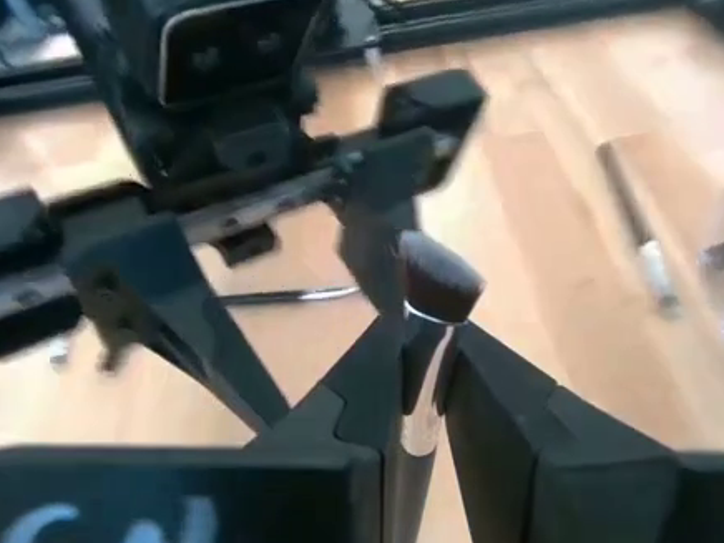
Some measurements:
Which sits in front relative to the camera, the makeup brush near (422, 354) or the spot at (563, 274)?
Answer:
the makeup brush near (422, 354)
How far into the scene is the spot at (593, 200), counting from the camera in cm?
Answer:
34.8 cm
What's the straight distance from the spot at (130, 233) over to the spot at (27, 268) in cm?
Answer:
3.2 cm
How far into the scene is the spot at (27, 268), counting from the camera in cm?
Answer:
15.4 cm
